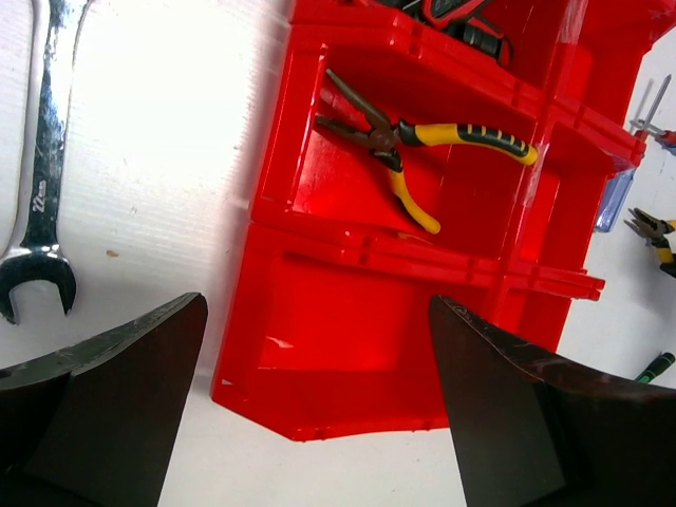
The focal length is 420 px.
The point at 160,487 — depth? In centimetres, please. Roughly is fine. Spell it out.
Eleven centimetres.
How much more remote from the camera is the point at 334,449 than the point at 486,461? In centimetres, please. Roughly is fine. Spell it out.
Twenty-six centimetres.
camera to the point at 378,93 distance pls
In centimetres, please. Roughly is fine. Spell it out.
Twenty-eight centimetres.
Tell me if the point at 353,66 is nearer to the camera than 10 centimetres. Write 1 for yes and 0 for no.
0
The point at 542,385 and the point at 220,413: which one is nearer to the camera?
The point at 542,385.
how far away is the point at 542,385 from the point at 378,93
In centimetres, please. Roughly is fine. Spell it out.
Twenty-five centimetres.
